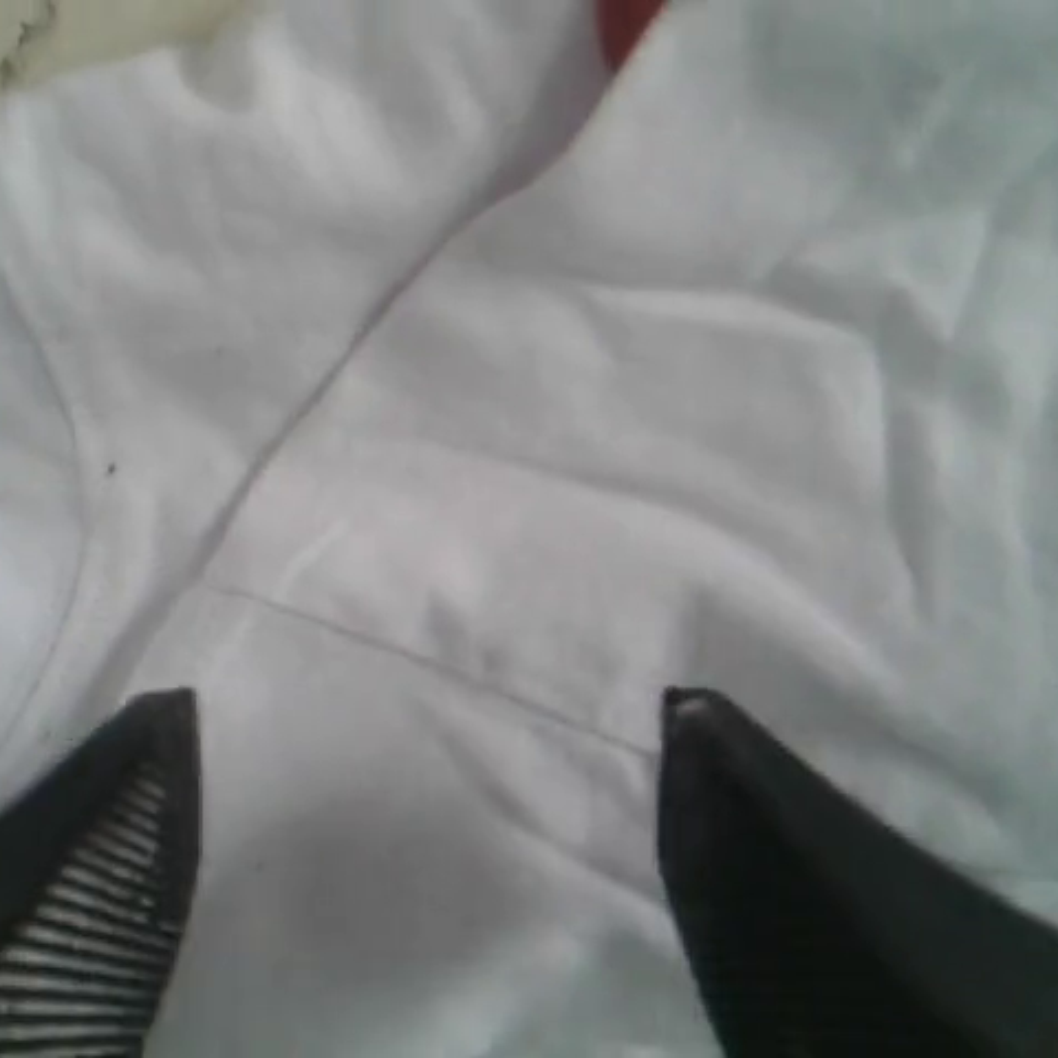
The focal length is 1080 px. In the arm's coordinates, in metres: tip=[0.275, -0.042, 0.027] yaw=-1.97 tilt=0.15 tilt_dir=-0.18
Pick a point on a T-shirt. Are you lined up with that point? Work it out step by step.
T-shirt: pixel (378, 375)
Going straight down, the gripper lands at: (441, 659)
Gap right in the picture ≈ -0.010 m
Gap up in the picture ≈ 0.038 m
Picture right, in the arm's axes = (cos(yaw), sin(yaw)) = (cos(-1.97), sin(-1.97)) = (-0.389, -0.921)
Picture up, in the arm's axes = (-sin(yaw), cos(yaw)) = (0.921, -0.389)
Move = gap right × picture right + gap up × picture up = -0.010 × (-0.389, -0.921) + 0.038 × (0.921, -0.389) = (0.039, -0.006) m
New position = tip + move = (0.275, -0.042) + (0.039, -0.006) = (0.314, -0.048) m
Distance to move = √(0.039² + (-0.006)²) = 0.039 m
Lined up (within 0.02 m)? 0.039 ≥ 0.02, so no
